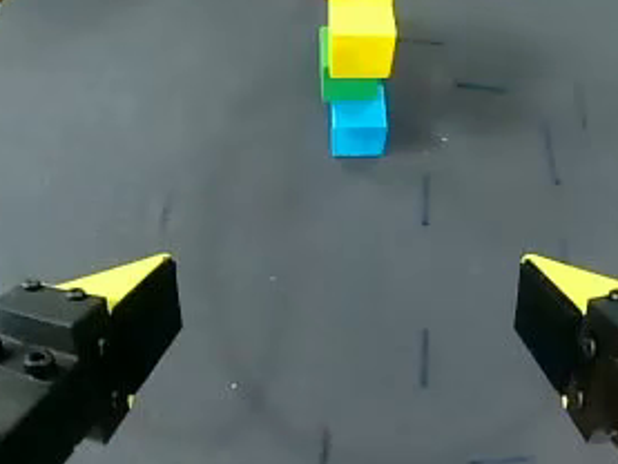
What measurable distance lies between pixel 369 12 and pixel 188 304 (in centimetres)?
17.2

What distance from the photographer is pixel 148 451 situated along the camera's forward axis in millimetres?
213

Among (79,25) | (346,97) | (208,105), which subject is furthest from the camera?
(79,25)

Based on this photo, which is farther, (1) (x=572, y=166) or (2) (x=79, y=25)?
(2) (x=79, y=25)

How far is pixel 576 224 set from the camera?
0.247m

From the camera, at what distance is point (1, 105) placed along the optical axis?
0.960ft

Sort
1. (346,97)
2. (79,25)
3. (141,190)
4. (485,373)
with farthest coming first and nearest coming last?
(79,25), (141,190), (346,97), (485,373)

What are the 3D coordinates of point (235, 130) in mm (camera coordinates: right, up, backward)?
(-45, 60, -280)

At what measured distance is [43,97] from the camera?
0.295 m

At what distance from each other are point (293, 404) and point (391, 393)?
4.7 cm

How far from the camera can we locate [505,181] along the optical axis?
10.24 inches

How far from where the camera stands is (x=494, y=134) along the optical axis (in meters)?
0.272

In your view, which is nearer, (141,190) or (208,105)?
(141,190)

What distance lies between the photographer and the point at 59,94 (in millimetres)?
295

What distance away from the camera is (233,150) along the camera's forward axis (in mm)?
275

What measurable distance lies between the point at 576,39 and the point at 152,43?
12.76 inches

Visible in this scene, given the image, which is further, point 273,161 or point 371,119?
point 273,161

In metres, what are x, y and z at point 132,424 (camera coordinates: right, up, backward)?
(-0.090, -0.104, -0.218)

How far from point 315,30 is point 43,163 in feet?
0.693

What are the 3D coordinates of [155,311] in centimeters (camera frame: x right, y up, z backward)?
(-3.4, -1.9, -10.2)

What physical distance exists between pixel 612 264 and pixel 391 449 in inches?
6.31

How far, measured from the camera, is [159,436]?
8.52 inches

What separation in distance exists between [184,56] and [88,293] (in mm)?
260
